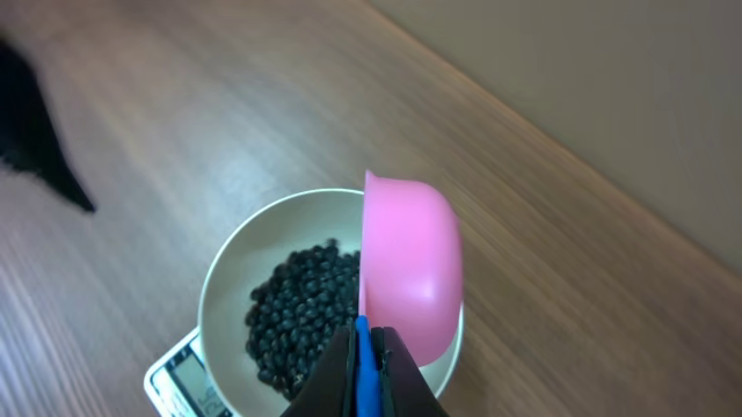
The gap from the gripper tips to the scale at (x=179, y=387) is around 27 centimeters.
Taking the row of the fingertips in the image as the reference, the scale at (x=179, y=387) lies below it.
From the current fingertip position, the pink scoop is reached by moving 1 centimeter right, 1 centimeter up and 4 centimeters forward.
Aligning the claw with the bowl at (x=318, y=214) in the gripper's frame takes 4 centimeters left and 6 centimeters down.
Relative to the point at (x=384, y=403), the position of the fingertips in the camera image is higher.
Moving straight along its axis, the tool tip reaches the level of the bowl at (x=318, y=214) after 20 centimeters.
